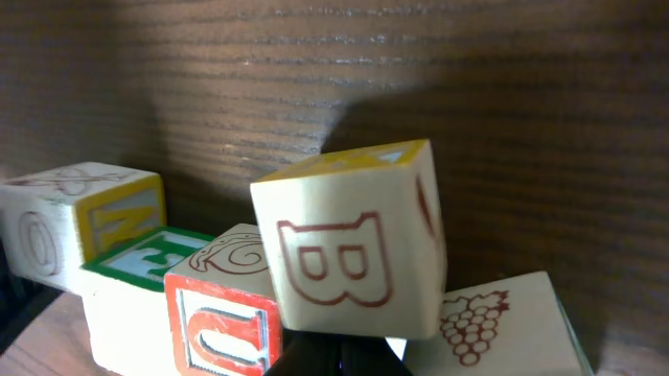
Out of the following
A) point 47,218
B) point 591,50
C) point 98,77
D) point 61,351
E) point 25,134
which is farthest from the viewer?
point 61,351

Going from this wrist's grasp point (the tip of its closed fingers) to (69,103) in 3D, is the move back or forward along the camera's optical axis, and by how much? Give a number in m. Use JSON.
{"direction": "forward", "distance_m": 0.025}

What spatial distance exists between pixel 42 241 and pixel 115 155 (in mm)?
36

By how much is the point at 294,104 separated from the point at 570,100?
5.9 centimetres

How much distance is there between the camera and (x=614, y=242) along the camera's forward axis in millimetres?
67

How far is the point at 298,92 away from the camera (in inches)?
3.33

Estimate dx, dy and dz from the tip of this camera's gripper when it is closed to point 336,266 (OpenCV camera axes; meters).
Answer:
(0.001, -0.021, -0.037)

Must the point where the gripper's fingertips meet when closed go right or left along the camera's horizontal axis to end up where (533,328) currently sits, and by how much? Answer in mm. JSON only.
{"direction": "right", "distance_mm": 37}

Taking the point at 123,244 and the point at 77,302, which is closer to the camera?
the point at 123,244

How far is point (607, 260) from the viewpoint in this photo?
68 millimetres

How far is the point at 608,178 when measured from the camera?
0.065 meters

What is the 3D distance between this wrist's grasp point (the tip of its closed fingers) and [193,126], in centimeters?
6.7

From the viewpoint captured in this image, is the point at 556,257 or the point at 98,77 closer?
the point at 556,257

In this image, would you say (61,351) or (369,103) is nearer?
(369,103)

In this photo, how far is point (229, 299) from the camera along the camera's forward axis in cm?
7.2

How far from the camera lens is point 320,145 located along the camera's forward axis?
0.086 meters

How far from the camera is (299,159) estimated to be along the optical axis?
0.089m

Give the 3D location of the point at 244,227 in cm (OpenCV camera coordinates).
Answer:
(-2.5, 1.2, 9.7)

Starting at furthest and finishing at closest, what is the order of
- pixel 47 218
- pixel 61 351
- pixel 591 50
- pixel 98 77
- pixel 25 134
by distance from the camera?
pixel 61 351
pixel 25 134
pixel 98 77
pixel 47 218
pixel 591 50

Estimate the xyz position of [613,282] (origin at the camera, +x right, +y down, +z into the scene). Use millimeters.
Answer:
(58, 20, 69)

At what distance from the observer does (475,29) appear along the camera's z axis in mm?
67

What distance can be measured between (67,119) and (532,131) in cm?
14.8

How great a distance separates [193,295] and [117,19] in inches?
3.37

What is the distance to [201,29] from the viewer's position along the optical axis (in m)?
0.091

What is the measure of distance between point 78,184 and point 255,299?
0.222 ft

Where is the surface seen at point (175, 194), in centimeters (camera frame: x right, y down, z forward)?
(-5.1, 0.3, 11.1)
